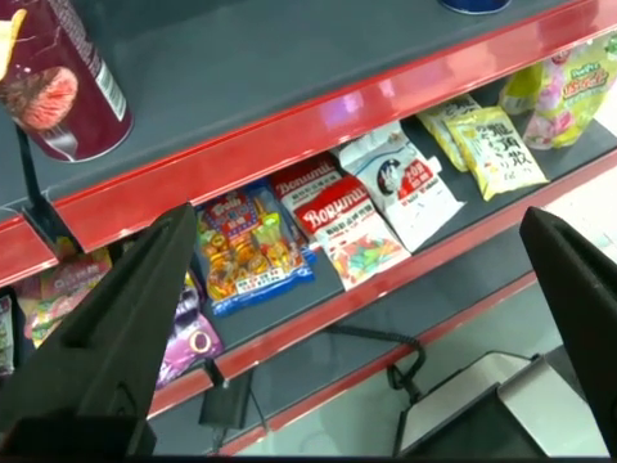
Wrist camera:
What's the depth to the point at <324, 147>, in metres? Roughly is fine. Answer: 0.33m.
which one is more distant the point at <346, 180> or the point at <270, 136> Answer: That would be the point at <346, 180>.
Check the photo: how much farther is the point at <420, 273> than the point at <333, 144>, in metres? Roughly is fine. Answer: The point at <420, 273> is 0.39m farther back.
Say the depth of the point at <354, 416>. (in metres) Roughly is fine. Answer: It's roughly 1.03m from the lens.
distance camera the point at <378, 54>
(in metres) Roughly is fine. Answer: Approximately 0.33m.
